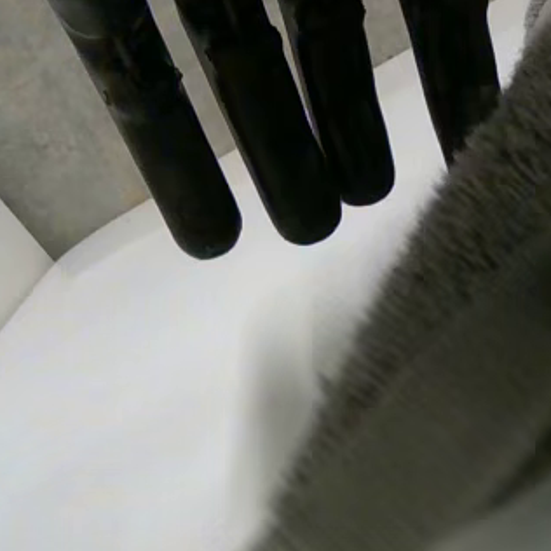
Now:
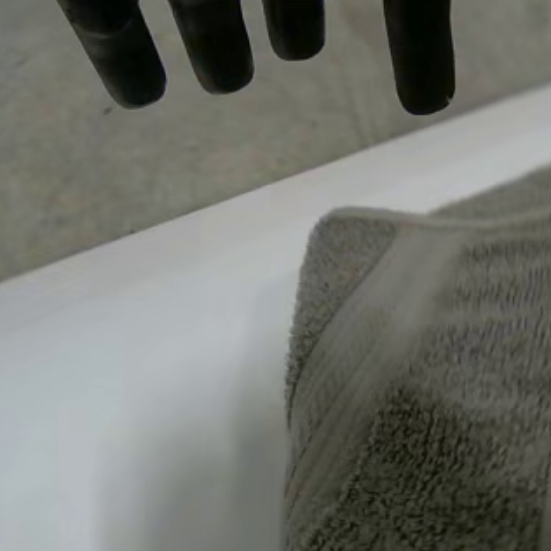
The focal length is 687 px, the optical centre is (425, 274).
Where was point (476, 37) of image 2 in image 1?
out of view
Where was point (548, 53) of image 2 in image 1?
out of view
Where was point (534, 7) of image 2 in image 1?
out of view
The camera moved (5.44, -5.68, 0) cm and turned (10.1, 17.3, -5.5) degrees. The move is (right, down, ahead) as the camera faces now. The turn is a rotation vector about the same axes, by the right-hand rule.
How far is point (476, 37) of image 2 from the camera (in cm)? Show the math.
Match in image 1: out of view, so can't triangulate
Depth ≈ 67.1 cm
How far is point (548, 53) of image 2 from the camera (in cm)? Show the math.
Match in image 1: out of view, so can't triangulate
Depth ≈ 71.1 cm
